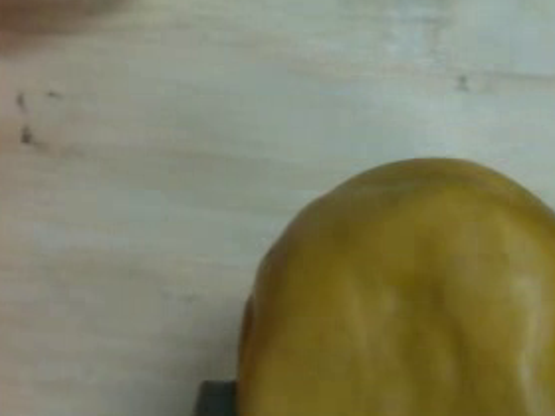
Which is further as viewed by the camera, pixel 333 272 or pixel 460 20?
pixel 460 20

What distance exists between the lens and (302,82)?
0.257 metres

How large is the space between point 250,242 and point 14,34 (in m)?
0.071

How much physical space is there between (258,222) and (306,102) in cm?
2.8

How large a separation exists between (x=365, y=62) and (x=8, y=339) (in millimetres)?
96

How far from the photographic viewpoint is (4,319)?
0.825ft

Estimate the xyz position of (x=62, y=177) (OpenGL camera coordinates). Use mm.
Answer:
(-46, 7, -256)

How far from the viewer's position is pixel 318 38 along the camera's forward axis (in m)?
0.259

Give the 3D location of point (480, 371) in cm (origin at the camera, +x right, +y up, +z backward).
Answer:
(2.5, -2.0, -15.0)

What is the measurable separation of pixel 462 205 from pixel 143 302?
0.109 metres

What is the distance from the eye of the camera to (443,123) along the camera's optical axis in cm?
25.4

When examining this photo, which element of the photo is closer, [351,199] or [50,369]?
[351,199]

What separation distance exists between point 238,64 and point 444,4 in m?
0.045

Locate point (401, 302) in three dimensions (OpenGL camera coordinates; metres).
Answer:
(0.016, -0.012, -0.155)

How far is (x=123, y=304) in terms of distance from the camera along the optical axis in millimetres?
251

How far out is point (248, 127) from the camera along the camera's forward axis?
0.256m

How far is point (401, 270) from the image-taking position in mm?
156

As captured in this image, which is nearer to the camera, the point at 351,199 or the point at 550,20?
the point at 351,199

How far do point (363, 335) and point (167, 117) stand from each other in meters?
0.114

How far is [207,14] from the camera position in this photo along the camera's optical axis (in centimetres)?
26.1

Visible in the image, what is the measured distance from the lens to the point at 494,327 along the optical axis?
0.151 meters
